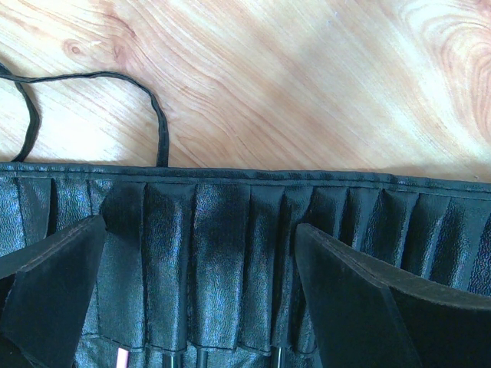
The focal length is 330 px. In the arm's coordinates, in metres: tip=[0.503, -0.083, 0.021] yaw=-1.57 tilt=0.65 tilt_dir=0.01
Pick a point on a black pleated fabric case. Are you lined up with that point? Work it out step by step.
Black pleated fabric case: pixel (197, 289)
Going straight down, the gripper lands at: (198, 228)
Offset right in the image ≈ 0.000 m
Offset up in the image ≈ -0.029 m
Image right, in the arm's axes = (cos(yaw), sin(yaw)) = (cos(-1.57), sin(-1.57)) = (0.001, -1.000)
Image up, in the arm's axes = (-sin(yaw), cos(yaw)) = (1.000, 0.001)
Move = offset right * image right + offset up * image up = 0.000 * (0.001, -1.000) + (-0.029) * (1.000, 0.001) = (-0.029, 0.000) m
New position = tip + move = (0.503, -0.083) + (-0.029, 0.000) = (0.474, -0.083) m
Distance to move = sqrt((-0.029)^2 + 0.000^2) = 0.029 m
Lined up (within 0.02 m)? 0.029 >= 0.02, so no
